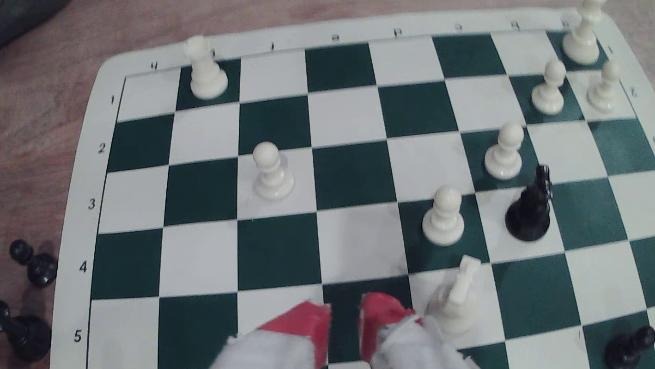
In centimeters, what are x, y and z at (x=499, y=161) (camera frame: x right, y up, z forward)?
(8.1, 1.1, 25.7)

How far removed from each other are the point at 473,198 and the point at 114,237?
172 millimetres

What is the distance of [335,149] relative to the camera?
27.7cm

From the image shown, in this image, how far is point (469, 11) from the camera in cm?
32.8

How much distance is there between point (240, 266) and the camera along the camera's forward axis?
0.809 ft

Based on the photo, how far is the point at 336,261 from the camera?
0.244 m

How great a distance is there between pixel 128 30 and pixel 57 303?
0.643ft

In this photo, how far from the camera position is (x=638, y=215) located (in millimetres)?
241

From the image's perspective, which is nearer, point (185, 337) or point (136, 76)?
point (185, 337)

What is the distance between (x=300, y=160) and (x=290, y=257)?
5.2 centimetres

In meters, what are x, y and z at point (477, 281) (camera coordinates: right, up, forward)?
(0.064, -0.041, 0.233)

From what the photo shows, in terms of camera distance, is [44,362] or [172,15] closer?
[44,362]

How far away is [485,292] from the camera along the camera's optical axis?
0.230 meters

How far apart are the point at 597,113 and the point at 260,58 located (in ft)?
0.633

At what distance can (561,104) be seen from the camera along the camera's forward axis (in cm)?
28.0

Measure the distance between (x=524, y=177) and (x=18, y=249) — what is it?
0.247 meters

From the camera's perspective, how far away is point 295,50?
319 mm

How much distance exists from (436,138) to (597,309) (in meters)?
0.116

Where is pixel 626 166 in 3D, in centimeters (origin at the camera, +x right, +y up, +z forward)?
(15.6, 1.0, 25.7)

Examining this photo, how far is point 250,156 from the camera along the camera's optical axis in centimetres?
28.0

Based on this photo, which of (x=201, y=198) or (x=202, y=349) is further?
(x=201, y=198)

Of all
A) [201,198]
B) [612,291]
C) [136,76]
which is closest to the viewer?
[612,291]

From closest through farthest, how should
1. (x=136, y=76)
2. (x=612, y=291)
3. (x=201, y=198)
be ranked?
1. (x=612, y=291)
2. (x=201, y=198)
3. (x=136, y=76)
